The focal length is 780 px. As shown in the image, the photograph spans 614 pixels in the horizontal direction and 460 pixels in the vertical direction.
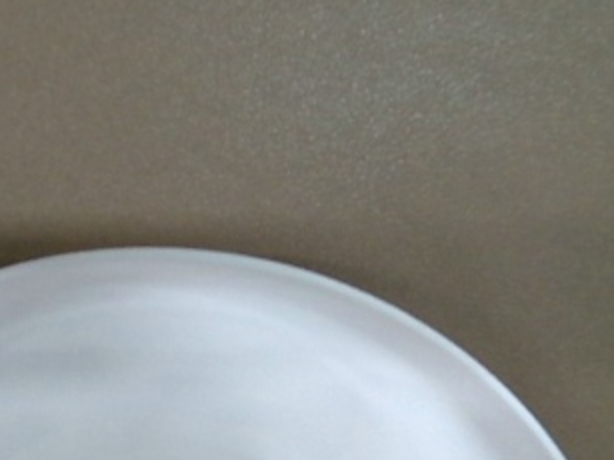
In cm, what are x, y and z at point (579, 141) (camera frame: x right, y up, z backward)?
(5.3, 1.7, -16.3)

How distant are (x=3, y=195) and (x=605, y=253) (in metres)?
0.121

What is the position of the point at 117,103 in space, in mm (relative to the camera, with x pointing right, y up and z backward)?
(-37, 24, -149)

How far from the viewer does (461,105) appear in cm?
15.9

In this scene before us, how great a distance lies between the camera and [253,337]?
14.7cm

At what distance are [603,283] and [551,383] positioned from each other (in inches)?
0.90

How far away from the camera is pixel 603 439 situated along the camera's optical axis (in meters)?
0.168

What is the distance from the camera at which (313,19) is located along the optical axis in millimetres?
154

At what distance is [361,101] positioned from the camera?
6.16 inches

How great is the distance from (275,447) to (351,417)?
0.016 m

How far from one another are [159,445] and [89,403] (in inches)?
0.64

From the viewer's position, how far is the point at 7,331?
0.460 feet

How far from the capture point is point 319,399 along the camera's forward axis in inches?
5.92

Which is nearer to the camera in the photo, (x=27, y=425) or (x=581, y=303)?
(x=27, y=425)

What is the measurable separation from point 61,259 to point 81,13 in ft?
0.160

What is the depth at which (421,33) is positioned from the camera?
0.157 m

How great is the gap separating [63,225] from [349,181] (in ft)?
0.187

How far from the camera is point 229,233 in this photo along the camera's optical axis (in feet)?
0.505

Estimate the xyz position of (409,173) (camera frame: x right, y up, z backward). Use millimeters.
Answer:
(20, 11, -159)
